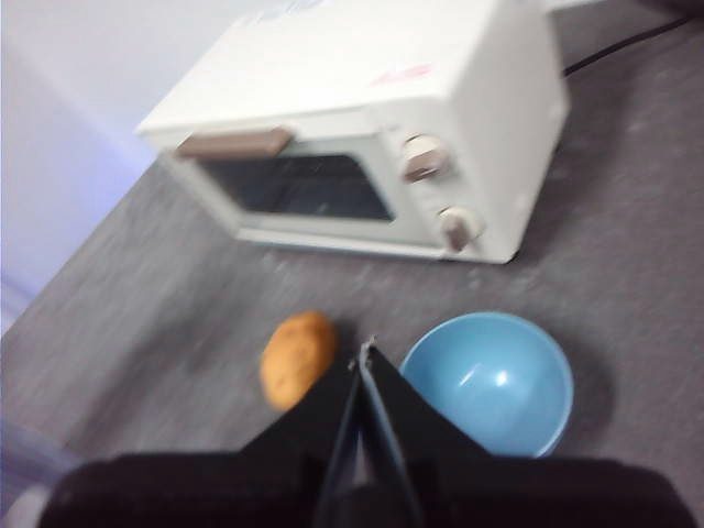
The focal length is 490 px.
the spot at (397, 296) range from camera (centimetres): 49.7
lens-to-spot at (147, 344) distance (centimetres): 62.0
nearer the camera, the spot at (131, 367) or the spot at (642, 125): spot at (642, 125)
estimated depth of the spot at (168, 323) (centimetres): 63.1
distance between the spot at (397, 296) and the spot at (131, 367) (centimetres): 34.6
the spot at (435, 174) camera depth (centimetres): 34.8
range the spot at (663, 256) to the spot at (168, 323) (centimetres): 54.5
